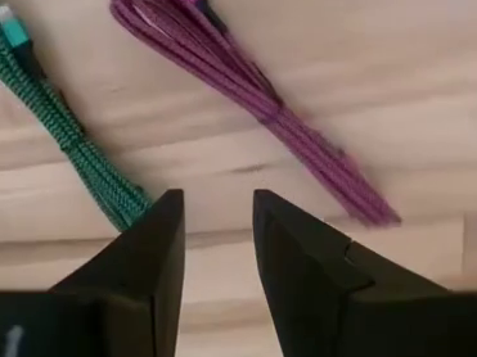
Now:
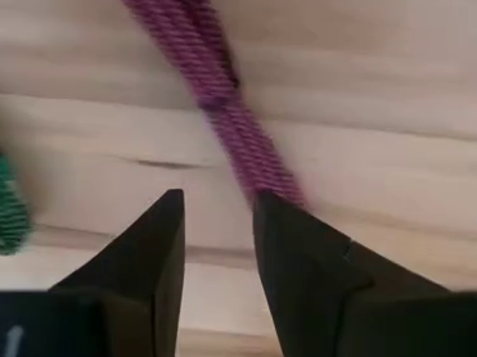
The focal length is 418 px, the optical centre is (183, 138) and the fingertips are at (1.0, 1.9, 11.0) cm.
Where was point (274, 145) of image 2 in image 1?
[323, 135]
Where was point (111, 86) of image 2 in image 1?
[202, 126]
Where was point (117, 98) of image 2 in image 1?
[208, 133]
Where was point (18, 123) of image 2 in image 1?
[151, 167]
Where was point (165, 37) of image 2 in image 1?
[227, 87]
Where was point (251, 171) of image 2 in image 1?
[310, 159]
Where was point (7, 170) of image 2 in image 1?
[148, 199]
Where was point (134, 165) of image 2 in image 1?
[230, 175]
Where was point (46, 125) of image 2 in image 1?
[168, 163]
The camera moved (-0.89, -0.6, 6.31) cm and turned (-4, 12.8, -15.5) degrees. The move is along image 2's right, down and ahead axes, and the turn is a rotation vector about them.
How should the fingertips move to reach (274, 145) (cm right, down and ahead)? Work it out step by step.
Match in image 1: (323, 135)
Lens distortion: small
Without the rotation = (323, 135) rotated by (4, -12.8, 15.5) degrees = (226, 130)
Shift in x = 226 - 274 = -48 px
Pixels from centre = 226 - 183 = 43 px
Depth = (focal length × move right - pixels from centre × move ahead) / shift = (418 × (-0.89) - 43 × 6.31) / (-48) = (-372.02 - 271.33) / (-48) = -643.35 / (-48) = 13.4 cm
Right of the camera = (x - centre x) × depth / focal length = (274 - 183) × 13.4 / 418 = 2.9 cm
Down from the camera = (y - centre y) × depth / focal length = (145 - 138) × 13.4 / 418 = 0.2 cm
From the fingertips = (right, down, depth) - fingertips = (2.9, 0.2, 13.4) - (1.0, 1.9, 11.0) = (1.9, -1.7, 2.4) cm
Between the fingers? no
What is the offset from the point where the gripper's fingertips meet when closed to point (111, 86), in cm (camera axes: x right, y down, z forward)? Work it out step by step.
Match in image 1: (202, 126)
Lens distortion: small
Without the rotation = (202, 126) rotated by (4, -12.8, 15.5) degrees = (115, 89)
Shift in x = 115 - 111 = 4 px, too small to triangulate
Depth ≈ 13.2 cm
Right of the camera = (x - centre x) × depth / focal length = (111 - 183) × 13.2 / 418 = -2.3 cm
Down from the camera = (y - centre y) × depth / focal length = (86 - 138) × 13.2 / 418 = -1.6 cm
From the fingertips = (right, down, depth) - fingertips = (-2.3, -1.6, 13.2) - (1.0, 1.9, 11.0) = (-3.3, -3.5, 2.2) cm
Between the fingers? no
